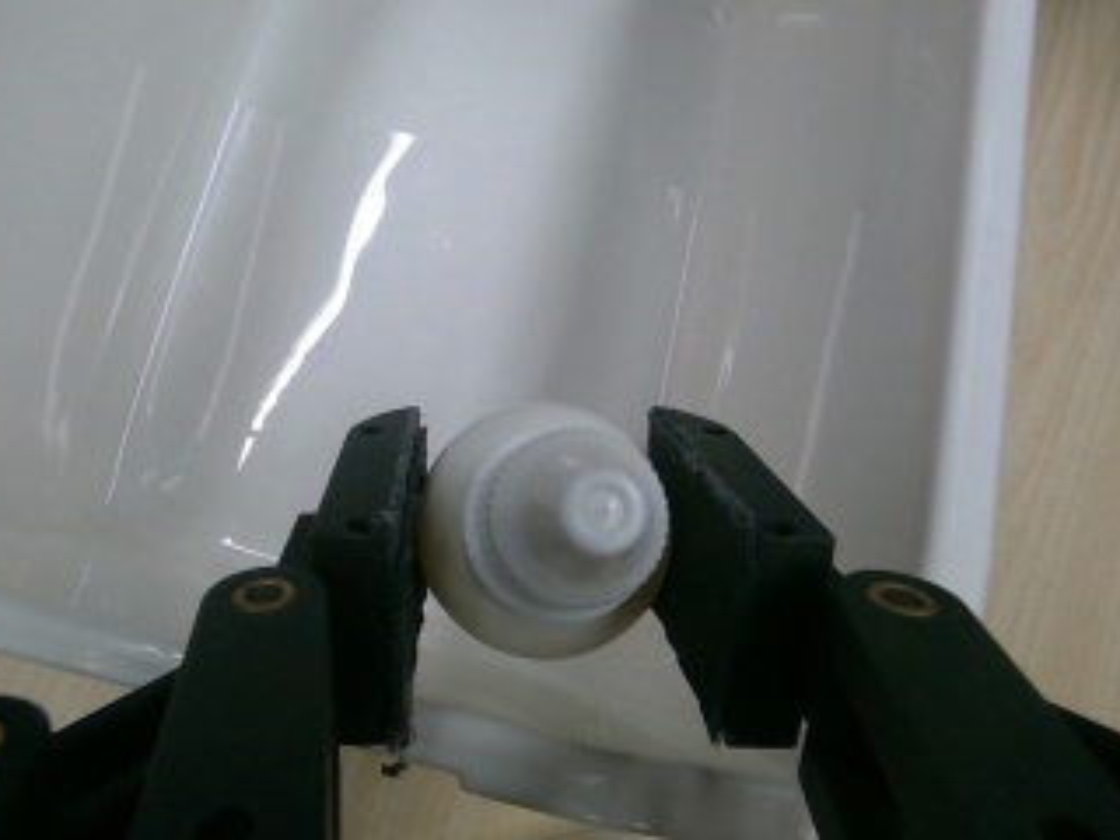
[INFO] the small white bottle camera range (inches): 3
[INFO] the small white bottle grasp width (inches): 1
